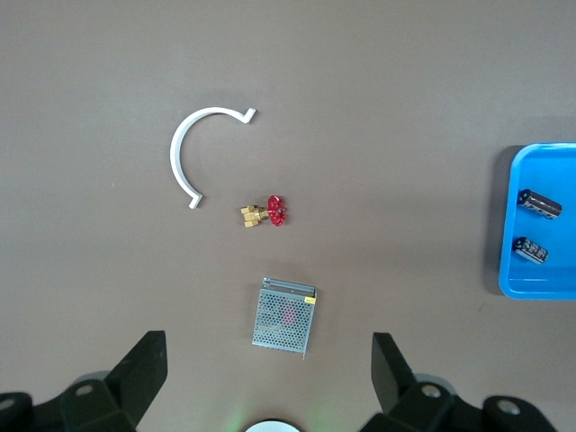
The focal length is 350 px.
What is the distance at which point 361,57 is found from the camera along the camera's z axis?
22.26 inches

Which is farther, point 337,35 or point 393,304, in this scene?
point 393,304

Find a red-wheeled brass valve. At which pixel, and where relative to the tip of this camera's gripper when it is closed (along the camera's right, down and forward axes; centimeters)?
(265,212), offset (-3.3, -7.4, 44.1)

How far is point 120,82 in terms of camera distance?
1.940 feet

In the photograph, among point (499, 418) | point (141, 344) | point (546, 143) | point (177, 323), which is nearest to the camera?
point (499, 418)

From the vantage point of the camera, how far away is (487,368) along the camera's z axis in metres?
0.660

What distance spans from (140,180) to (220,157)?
0.153m

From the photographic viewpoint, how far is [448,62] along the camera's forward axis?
0.560 metres

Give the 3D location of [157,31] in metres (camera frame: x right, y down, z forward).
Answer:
(-0.220, -0.311, 0.573)

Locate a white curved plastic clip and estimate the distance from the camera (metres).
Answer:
(176, 152), 0.594 metres

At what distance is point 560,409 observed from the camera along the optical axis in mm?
668

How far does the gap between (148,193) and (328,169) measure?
0.326 meters

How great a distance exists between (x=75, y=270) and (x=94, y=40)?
1.363 ft

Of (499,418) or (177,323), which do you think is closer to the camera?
(499,418)

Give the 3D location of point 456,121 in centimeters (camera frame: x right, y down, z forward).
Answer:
(27.6, -16.3, 57.7)

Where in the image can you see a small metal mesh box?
(286,315)

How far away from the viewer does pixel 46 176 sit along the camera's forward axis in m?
0.630

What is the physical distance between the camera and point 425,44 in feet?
1.827

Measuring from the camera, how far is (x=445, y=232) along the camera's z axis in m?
0.614

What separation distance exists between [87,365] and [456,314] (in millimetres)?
732
